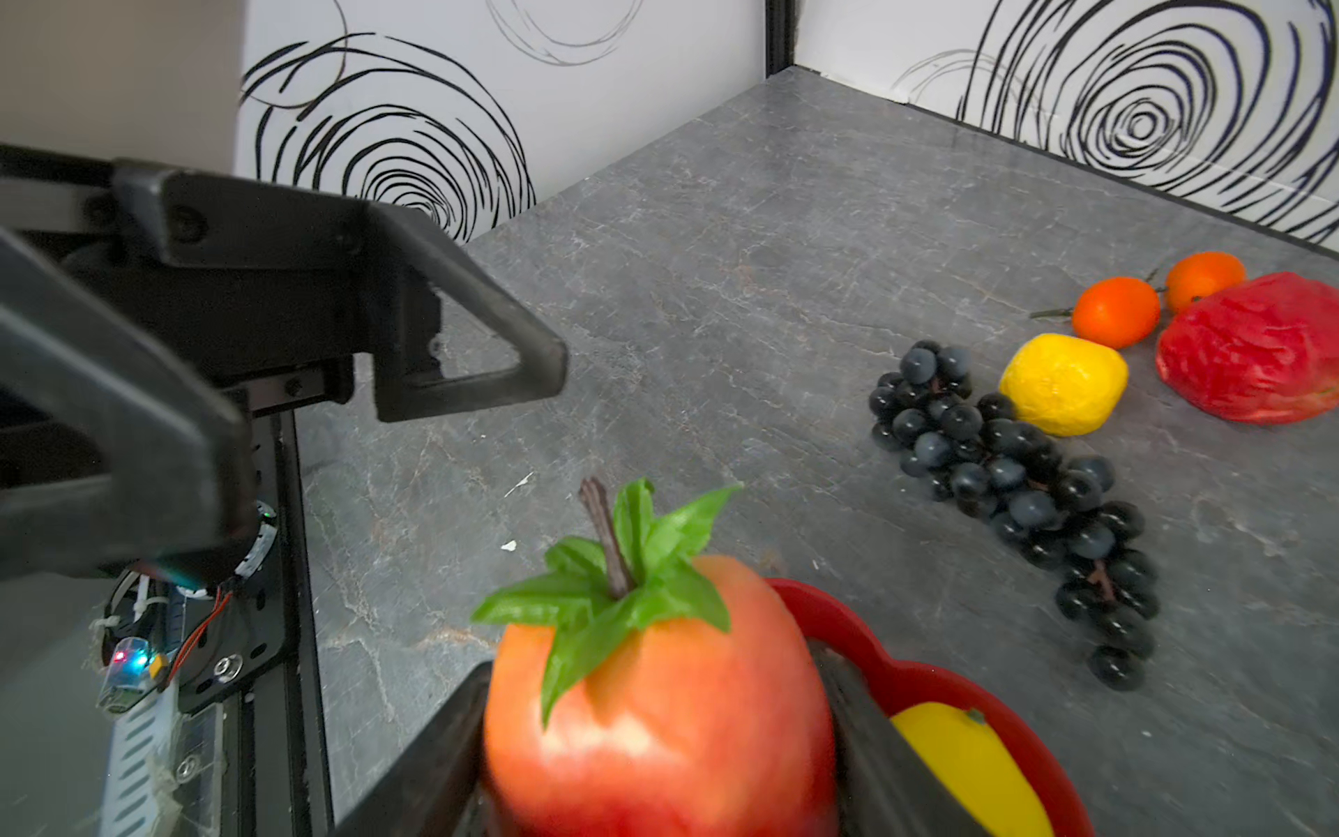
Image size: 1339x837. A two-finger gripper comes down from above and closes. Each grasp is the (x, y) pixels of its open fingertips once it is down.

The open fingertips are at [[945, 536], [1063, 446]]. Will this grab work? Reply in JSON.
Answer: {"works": true}

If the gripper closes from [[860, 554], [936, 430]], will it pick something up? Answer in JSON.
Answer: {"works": false, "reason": "finger_hits_object"}

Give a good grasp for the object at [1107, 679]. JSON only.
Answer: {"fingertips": [[916, 510], [1068, 449]]}

